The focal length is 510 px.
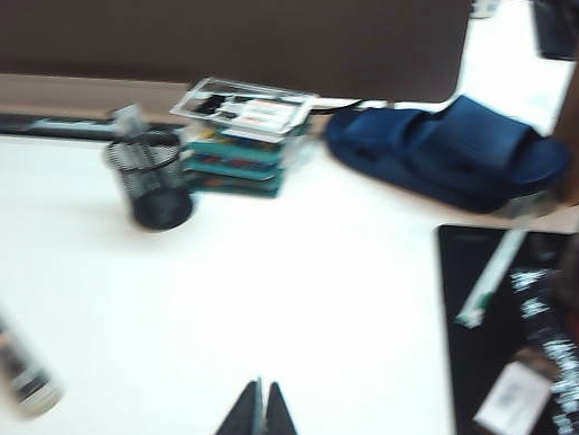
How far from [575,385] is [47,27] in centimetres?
85.8

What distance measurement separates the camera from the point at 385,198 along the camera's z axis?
660 millimetres

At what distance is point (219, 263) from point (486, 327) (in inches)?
11.64

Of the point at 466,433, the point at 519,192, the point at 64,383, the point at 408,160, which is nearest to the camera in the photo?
the point at 466,433

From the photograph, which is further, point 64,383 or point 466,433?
point 64,383

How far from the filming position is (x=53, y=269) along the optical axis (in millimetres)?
606

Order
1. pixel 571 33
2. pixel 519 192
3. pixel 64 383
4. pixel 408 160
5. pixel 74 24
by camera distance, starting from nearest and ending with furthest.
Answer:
pixel 64 383 < pixel 519 192 < pixel 408 160 < pixel 74 24 < pixel 571 33

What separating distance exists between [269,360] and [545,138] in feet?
1.358

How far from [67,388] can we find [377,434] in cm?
28.8

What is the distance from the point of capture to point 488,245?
1.923 ft

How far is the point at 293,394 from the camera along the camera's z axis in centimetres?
47.4

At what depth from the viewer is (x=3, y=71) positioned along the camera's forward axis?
895mm

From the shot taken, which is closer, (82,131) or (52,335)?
(52,335)

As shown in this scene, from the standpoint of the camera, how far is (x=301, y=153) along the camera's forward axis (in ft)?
2.438

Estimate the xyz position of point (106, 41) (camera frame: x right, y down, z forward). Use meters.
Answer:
(-0.290, -0.280, 0.817)

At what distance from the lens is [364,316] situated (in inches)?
20.88

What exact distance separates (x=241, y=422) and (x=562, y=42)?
1050 millimetres

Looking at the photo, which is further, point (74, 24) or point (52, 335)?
point (74, 24)

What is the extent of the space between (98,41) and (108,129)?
142 mm

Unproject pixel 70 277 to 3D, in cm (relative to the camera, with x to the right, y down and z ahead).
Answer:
(-24.7, 6.8, 59.5)

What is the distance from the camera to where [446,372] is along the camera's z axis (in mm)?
478

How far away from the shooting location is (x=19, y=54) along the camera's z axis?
0.865 metres

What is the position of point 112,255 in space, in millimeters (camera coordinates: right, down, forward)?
(-209, 44, 617)
